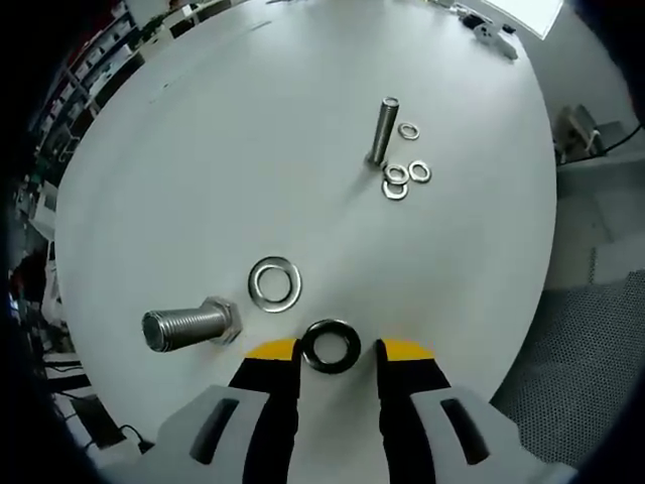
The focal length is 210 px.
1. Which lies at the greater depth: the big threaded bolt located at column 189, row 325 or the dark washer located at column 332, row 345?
dark washer
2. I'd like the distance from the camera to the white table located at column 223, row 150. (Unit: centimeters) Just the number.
15.7
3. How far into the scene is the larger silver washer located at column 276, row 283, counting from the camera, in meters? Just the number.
0.134
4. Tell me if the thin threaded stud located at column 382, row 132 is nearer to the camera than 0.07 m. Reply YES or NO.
NO
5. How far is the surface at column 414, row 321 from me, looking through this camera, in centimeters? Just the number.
12.8
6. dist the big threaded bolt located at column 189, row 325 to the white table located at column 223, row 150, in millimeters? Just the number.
148
